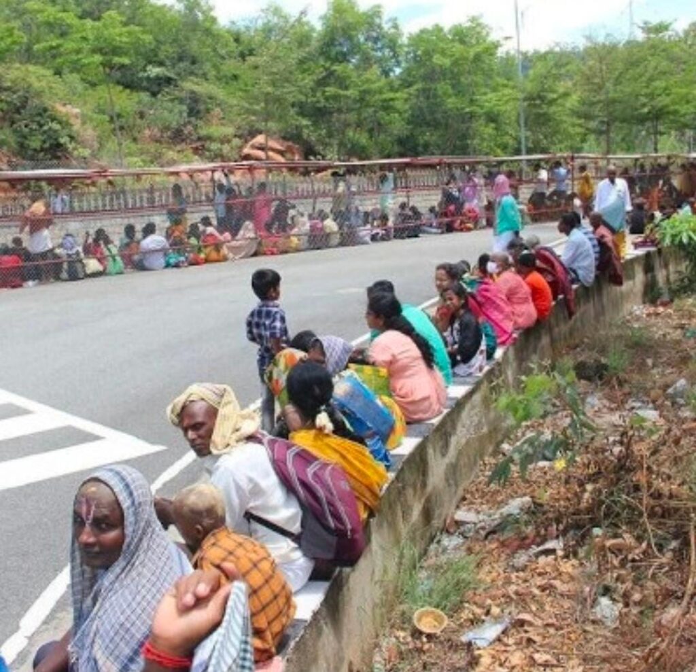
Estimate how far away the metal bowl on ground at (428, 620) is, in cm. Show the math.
Edges: (412, 620), (448, 620)
True span ≈ 19.0 cm
Span in the image = 448 - 412 = 36 px
Focal length ≈ 1000 px
Distance = focal length × true span / span in the image = 1000 × 19.0 / 36 = 527.8 cm
